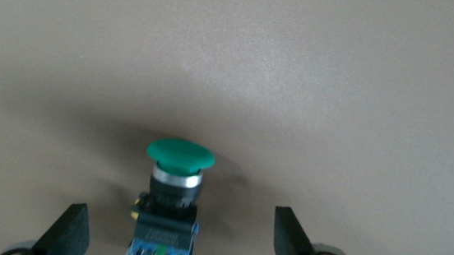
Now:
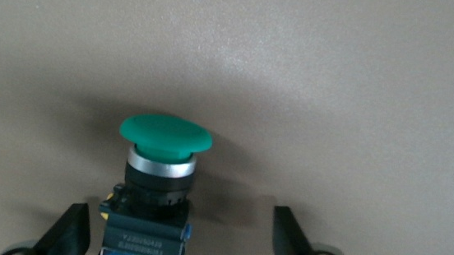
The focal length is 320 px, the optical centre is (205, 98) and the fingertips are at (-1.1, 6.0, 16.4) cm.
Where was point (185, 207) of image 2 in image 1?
[195, 209]
